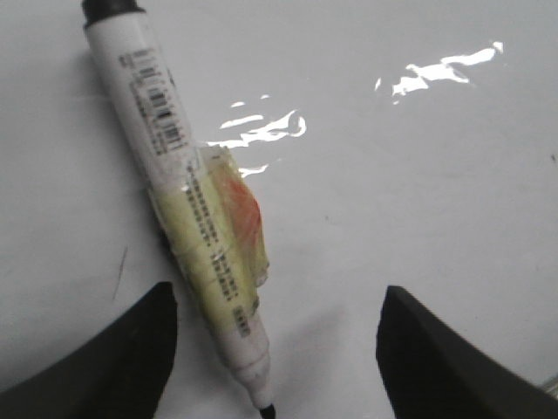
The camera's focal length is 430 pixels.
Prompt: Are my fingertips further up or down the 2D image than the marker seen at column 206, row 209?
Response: Down.

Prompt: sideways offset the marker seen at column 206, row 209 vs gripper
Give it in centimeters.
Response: Left: 1.9 cm.

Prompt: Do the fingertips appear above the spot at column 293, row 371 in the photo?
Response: Yes.

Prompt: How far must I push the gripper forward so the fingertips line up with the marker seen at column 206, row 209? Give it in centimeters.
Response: 0.6 cm.

